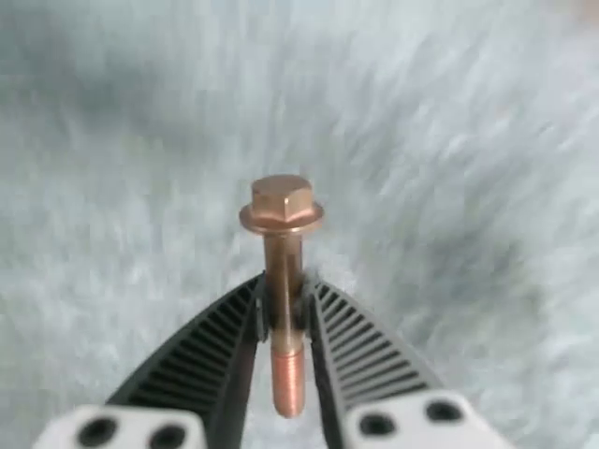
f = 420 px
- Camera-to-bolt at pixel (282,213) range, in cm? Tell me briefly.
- Depth: 11.0 centimetres.
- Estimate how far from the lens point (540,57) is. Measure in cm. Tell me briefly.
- 20.3 centimetres, roughly.
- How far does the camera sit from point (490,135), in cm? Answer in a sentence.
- I'd estimate 20.7 centimetres.
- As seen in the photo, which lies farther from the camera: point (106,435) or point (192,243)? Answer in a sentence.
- The farther one is point (192,243).
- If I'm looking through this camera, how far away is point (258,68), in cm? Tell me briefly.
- Depth: 20.1 centimetres.
